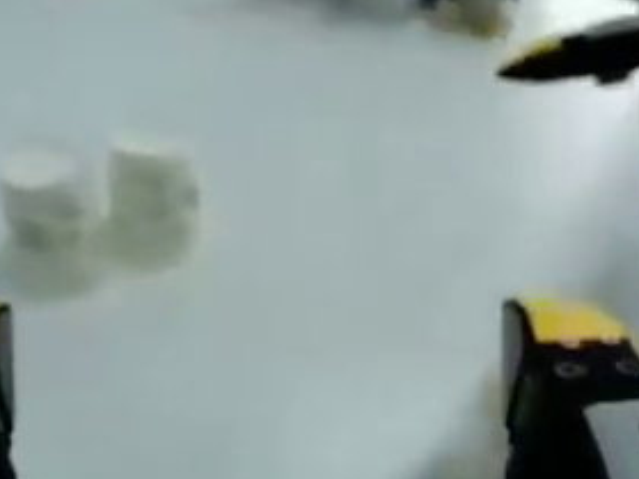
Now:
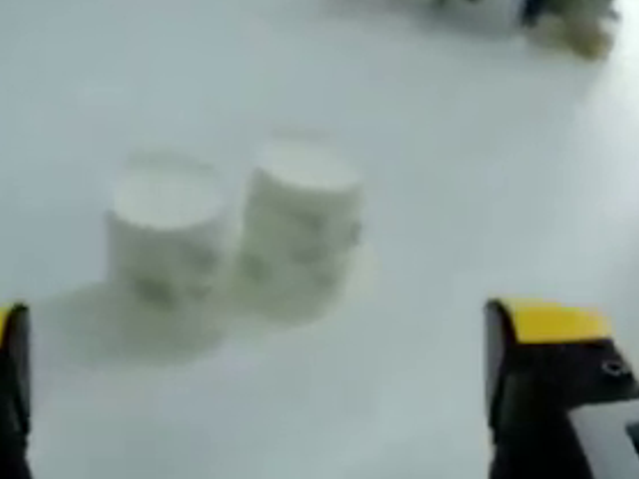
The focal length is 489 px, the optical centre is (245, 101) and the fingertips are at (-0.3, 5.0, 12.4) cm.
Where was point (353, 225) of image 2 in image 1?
[190, 189]
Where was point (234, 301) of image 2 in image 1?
[108, 260]
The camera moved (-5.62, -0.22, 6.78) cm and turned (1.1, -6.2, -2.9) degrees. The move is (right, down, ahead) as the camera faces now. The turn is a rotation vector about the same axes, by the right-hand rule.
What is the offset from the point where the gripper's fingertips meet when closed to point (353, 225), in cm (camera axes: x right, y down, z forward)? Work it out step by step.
In image 1: (190, 189)
Lens distortion: small
With the camera's turn undone = (190, 189) rotated by (-1.1, 6.2, 2.9) degrees = (238, 197)
Shift in x = 238 - 353 = -115 px
Pixels from centre = 238 - 245 = -7 px
Depth = (focal length * move right - pixels from centre * move ahead) / shift = (489 * (-5.62) - (-7) * 6.78) / (-115) = (-2748.18 - (-47.46)) / (-115) = -2700.72 / (-115) = 23.5 cm
Right of the camera: about 5.4 cm
Down from the camera: about 6.2 cm
From the fingertips = (right, down, depth) - fingertips = (5.4, 6.2, 23.5) - (-0.3, 5.0, 12.4) = (5.7, 1.2, 11.1) cm
If I closed now, would that point be between the fingertips? no
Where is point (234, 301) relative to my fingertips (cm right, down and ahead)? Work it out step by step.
In image 1: (108, 260)
Lens distortion: too large to triangulate
Estimated depth: about 25.9 cm
Right of the camera: about -0.6 cm
Down from the camera: about 11.3 cm
From the fingertips = (right, down, depth) - fingertips = (-0.6, 11.3, 25.9) - (-0.3, 5.0, 12.4) = (-0.3, 6.3, 13.5) cm
If I closed now, would that point be between the fingertips? no
